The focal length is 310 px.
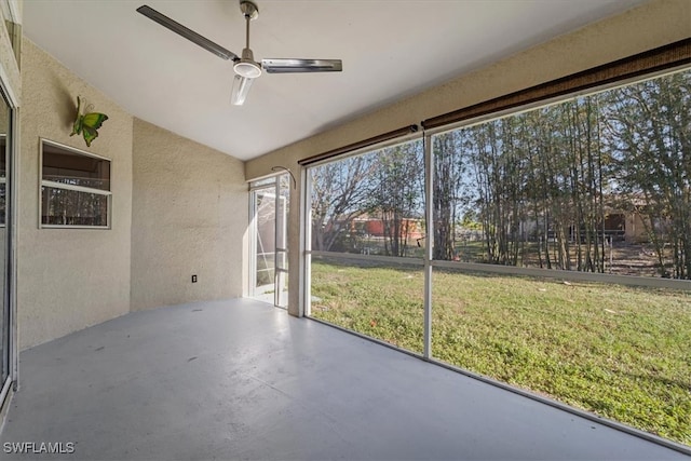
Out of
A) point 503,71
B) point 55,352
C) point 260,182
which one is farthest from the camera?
point 260,182

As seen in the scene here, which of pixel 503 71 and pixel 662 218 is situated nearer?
pixel 662 218

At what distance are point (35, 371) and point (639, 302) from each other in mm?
4797

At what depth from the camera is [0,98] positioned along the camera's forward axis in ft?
6.53

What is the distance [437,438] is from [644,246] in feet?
5.76

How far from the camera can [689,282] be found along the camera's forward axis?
67.3 inches

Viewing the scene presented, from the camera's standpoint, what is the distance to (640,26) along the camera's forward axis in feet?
5.80

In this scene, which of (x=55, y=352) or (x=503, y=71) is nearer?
(x=503, y=71)

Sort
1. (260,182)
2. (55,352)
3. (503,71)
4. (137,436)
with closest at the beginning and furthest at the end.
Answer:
(137,436) → (503,71) → (55,352) → (260,182)

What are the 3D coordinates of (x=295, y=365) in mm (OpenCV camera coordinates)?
(-450, 1211, 2756)

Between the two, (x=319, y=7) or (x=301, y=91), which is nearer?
(x=319, y=7)

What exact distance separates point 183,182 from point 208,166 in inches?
20.3

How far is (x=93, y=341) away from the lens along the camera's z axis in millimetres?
3262

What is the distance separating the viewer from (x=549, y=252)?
7.43ft

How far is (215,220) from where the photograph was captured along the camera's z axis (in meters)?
5.31

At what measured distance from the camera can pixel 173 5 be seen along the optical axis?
7.22ft

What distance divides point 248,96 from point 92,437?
9.95 feet

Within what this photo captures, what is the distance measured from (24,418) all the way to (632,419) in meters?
4.06

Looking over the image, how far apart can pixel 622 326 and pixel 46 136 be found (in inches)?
223

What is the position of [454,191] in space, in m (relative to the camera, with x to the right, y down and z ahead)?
(1.03, -0.37, 2.91)

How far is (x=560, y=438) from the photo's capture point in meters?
1.81

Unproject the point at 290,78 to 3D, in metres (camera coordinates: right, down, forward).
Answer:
(-0.50, -1.40, 2.82)

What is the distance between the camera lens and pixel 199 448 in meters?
1.71
